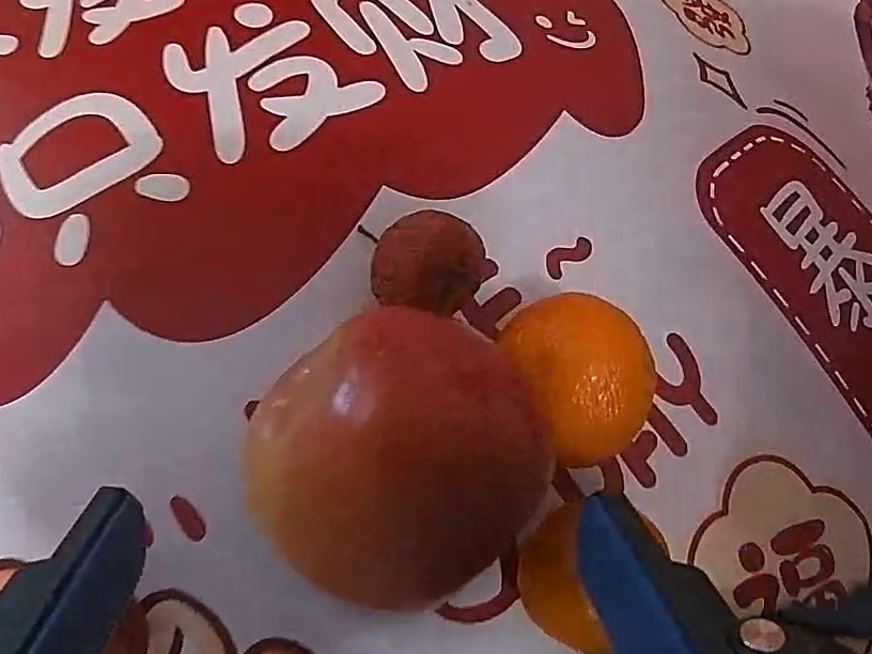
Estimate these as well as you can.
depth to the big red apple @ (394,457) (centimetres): 12
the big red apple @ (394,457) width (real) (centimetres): 6
